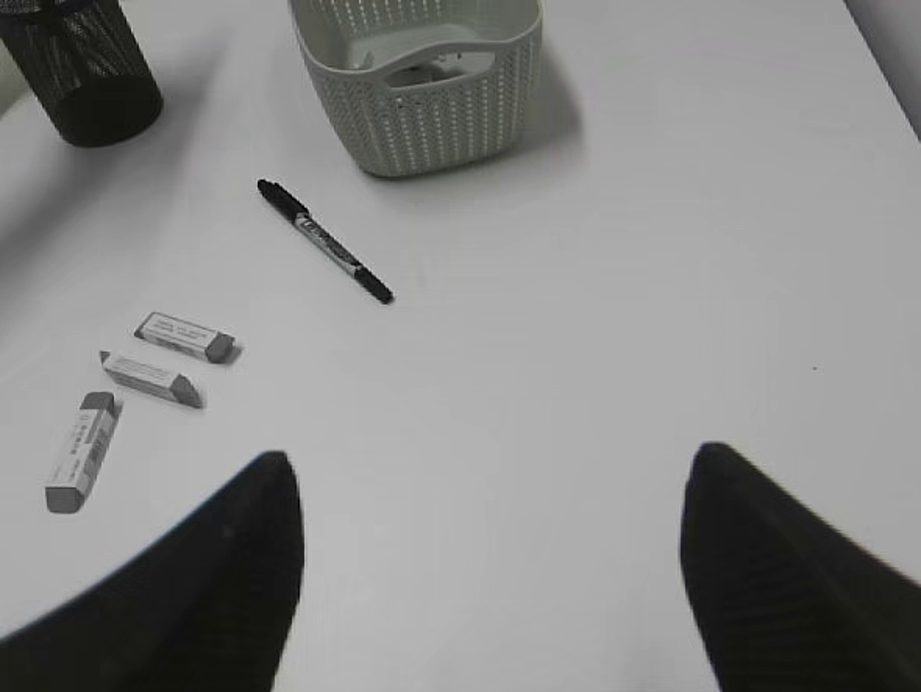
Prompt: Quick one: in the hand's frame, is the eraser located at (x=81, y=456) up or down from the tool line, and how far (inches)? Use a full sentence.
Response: The TCP, moving up or down in the gripper's own frame to center on the eraser located at (x=81, y=456), needs to go 5.4 in down.

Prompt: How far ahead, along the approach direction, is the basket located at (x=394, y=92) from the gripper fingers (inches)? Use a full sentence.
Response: To be level with the basket located at (x=394, y=92), the gripper must still advance 15.5 in.

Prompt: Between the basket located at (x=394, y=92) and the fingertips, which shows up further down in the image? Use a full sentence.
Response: The fingertips are further down in the image.

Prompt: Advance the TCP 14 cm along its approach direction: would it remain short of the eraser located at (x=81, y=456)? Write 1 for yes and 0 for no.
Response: 1

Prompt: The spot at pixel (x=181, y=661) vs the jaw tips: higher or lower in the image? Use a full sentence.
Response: In the image, the spot at pixel (x=181, y=661) appears lower than the jaw tips.

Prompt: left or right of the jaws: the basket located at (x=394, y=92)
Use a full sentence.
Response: In the photo, the basket located at (x=394, y=92) is found to the left of the gripper.

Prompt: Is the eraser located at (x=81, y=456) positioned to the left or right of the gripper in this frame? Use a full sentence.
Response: With respect to the fingers, the eraser located at (x=81, y=456) is located on the left.

